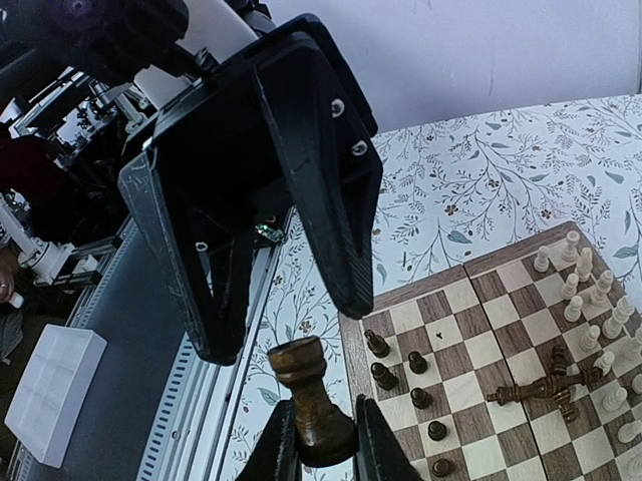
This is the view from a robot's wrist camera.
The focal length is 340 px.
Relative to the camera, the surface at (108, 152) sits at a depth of 3049 mm.
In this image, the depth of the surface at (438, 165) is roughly 494 mm.
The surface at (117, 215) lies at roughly 2900 mm from the camera.
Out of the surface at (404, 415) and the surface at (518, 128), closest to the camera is the surface at (404, 415).
